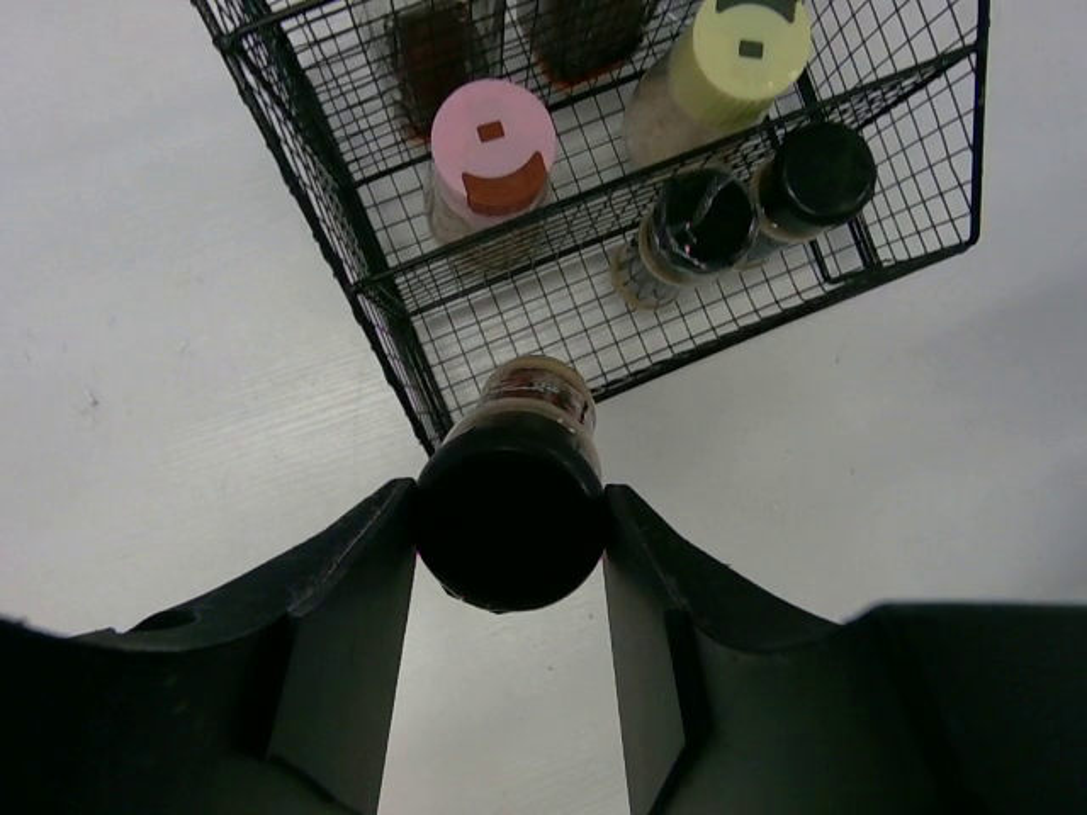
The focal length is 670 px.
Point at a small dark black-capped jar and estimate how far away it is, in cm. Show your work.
Location: (700, 228)
Endpoints: (651, 209), (718, 276)
Span in the image = √((718 − 651)² + (276 − 209)²) = 95 px
Real span ≈ 3.6 cm
Depth = focal length × real span / span in the image = 670 × 3.6 / 95 = 25.4 cm
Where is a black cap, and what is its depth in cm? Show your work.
Location: (817, 182)
Endpoints: (777, 154), (864, 207)
Span in the image = √((864 − 777)² + (207 − 154)²) = 102 px
Real span ≈ 4.0 cm
Depth = focal length × real span / span in the image = 670 × 4.0 / 102 = 26.3 cm
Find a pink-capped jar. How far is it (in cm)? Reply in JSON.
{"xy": [493, 136], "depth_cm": 24.3}
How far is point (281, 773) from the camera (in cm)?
7.0
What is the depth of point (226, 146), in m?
0.372
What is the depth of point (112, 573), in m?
0.381
